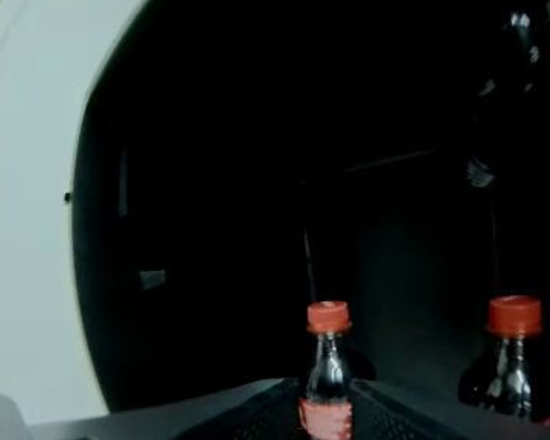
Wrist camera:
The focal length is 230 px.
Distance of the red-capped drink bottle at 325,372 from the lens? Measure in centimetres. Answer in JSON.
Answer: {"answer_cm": 12.8}
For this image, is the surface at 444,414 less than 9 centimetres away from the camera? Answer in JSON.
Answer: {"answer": true}
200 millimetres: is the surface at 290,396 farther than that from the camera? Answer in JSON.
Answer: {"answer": false}
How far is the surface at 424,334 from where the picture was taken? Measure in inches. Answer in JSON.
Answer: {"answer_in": 9.7}
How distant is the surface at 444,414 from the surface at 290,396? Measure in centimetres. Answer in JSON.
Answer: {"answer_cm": 6.4}
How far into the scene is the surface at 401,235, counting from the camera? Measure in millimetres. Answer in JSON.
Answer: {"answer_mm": 281}
